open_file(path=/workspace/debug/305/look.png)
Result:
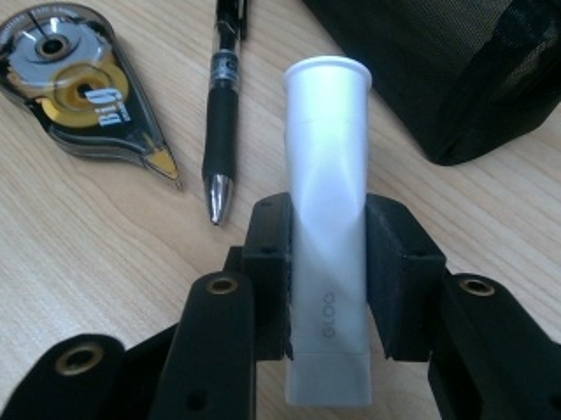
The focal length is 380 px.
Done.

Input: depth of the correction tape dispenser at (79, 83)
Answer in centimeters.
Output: That's 14.2 centimeters.
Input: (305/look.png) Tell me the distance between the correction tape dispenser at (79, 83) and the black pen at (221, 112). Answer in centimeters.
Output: Around 5.4 centimeters.
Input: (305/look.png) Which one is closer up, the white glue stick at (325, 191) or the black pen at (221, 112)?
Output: The white glue stick, I think.
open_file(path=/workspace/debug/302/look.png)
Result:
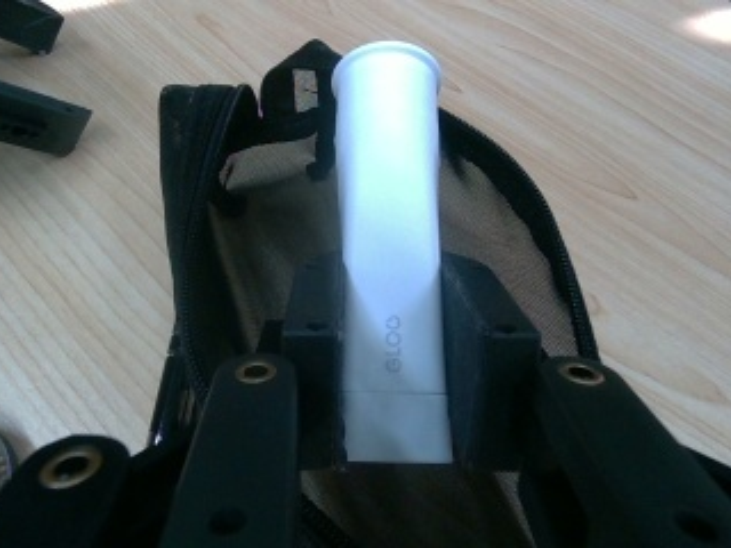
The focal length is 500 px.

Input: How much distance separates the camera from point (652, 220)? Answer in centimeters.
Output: Looks like 22.4 centimeters.
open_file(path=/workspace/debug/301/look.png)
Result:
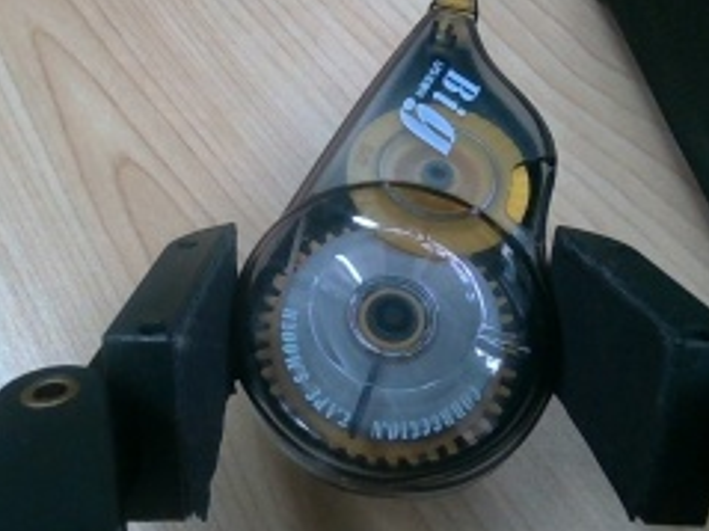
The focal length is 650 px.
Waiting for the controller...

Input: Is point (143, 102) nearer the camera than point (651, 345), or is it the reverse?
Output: Point (651, 345) is nearer the lens.
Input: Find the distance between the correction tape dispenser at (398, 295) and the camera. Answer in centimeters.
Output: 8.8 centimeters from the camera.
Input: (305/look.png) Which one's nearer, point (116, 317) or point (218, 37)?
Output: Point (116, 317) is nearer the lens.
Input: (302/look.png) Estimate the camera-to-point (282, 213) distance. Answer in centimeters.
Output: It's about 20.6 centimeters away.
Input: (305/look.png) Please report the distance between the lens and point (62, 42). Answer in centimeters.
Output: Its depth is about 15.0 centimeters.
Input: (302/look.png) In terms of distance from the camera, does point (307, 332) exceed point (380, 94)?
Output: no
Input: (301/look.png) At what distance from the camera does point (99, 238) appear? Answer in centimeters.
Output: Depth: 14.4 centimeters.
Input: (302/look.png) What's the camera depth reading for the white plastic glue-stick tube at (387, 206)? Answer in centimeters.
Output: Looks like 11.2 centimeters.
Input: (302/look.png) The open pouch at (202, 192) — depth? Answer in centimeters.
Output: It's about 12.1 centimeters away.
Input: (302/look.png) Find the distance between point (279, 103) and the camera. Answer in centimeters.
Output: The camera is 17.9 centimeters from point (279, 103).
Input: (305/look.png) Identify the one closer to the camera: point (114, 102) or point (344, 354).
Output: Point (344, 354).
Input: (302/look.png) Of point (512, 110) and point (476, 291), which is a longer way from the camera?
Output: Point (512, 110) sits farther back.
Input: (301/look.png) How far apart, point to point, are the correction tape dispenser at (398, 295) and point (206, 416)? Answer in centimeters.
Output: About 3.0 centimeters apart.
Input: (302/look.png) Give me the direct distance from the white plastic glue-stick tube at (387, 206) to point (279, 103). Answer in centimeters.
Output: Approximately 9.0 centimeters.
